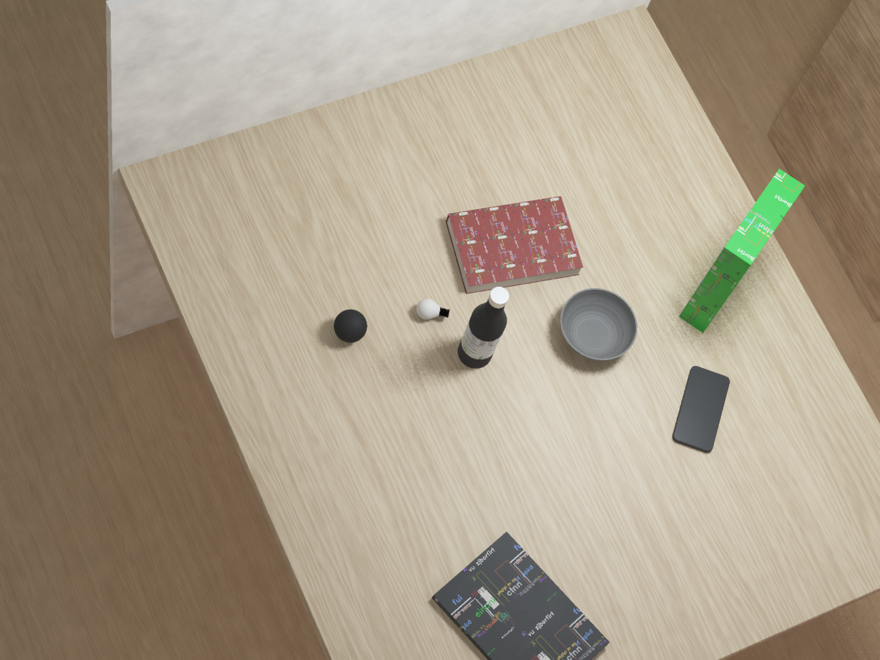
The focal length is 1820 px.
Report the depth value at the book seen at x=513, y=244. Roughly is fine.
3.2 m.
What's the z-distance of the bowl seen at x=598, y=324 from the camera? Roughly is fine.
3.2 m.
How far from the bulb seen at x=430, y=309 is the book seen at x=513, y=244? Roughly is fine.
0.2 m.
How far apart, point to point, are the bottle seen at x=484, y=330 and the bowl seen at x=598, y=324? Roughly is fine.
0.3 m.
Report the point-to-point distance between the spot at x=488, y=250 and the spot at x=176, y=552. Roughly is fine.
1.0 m.
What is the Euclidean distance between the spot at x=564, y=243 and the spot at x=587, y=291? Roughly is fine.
0.1 m.
